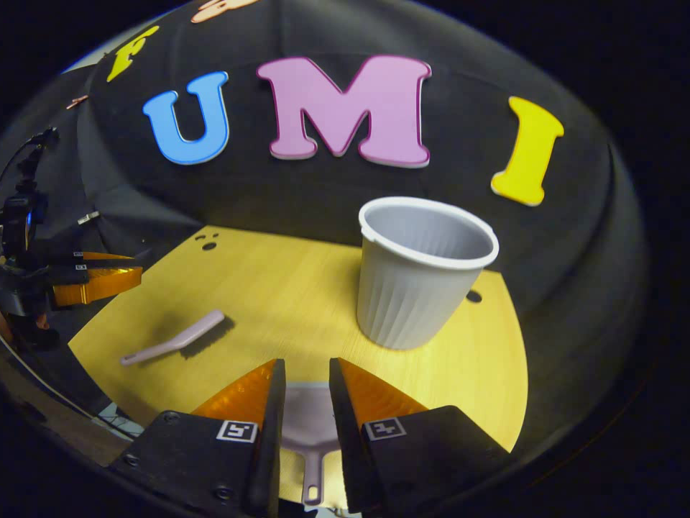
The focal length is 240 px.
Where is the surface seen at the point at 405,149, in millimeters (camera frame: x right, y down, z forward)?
(135, -255, 420)

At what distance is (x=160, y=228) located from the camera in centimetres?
70.3

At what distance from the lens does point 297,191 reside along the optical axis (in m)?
0.58

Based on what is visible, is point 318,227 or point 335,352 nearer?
point 335,352

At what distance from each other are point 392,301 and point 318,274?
292 millimetres

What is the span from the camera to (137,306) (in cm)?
43.6

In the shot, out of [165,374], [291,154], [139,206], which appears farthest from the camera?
[139,206]

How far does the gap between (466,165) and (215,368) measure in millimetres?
693

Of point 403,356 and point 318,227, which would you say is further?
point 318,227

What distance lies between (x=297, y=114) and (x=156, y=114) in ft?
1.50

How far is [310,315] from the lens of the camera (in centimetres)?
48.6

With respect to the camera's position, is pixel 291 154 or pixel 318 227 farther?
pixel 318 227

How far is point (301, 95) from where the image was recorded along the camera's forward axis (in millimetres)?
360

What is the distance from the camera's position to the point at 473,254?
0.36 m

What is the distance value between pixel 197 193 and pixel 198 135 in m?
0.24

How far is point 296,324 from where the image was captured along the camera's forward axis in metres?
0.46

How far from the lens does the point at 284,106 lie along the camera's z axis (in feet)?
1.26

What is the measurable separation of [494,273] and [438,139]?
460mm

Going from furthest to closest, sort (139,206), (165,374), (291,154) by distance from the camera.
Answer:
(139,206), (291,154), (165,374)

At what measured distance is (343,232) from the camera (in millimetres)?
654

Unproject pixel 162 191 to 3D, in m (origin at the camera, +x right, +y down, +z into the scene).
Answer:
(-0.661, -0.297, 0.619)

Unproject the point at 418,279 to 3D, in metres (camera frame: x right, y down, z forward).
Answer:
(0.098, 0.029, 0.291)

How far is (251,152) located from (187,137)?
220 millimetres
